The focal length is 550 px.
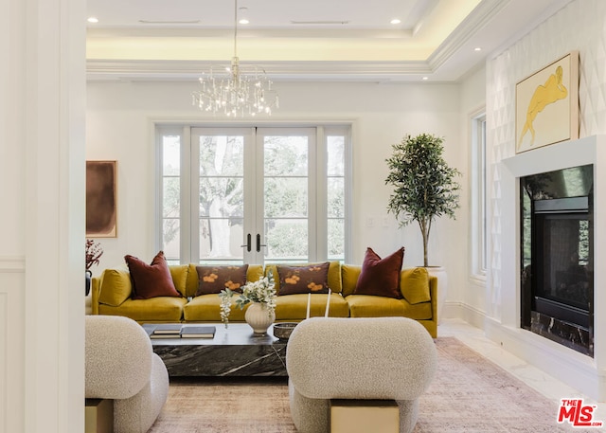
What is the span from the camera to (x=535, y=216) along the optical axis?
440cm

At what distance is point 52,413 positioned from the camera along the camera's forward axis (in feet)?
5.28

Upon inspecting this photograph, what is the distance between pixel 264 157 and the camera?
6461mm

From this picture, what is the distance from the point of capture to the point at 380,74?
6004mm

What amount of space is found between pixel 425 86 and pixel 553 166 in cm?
269

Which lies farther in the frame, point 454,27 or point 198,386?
point 454,27

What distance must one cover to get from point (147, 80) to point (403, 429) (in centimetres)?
491

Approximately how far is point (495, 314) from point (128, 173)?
163 inches

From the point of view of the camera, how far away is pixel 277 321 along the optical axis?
472cm

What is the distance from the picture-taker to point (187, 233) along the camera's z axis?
641 centimetres

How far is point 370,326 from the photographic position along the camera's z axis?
2.38m

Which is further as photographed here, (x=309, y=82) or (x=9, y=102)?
(x=309, y=82)

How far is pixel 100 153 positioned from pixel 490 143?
13.7 ft

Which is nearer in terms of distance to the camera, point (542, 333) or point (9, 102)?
point (9, 102)

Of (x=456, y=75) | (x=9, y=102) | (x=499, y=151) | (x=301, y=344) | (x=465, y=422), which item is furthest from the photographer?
(x=456, y=75)

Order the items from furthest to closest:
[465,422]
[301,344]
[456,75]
1. [456,75]
2. [465,422]
3. [301,344]

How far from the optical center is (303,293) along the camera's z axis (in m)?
5.12

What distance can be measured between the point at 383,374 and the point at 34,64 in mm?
1741

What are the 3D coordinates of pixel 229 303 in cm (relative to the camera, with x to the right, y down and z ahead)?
(-53, 63, 402)

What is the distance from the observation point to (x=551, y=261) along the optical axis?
4188 millimetres

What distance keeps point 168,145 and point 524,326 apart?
4.27 m

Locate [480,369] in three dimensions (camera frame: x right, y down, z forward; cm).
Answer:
(131, 112, 408)

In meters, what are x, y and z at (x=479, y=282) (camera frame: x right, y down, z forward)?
(1.85, 0.69, 5.81)
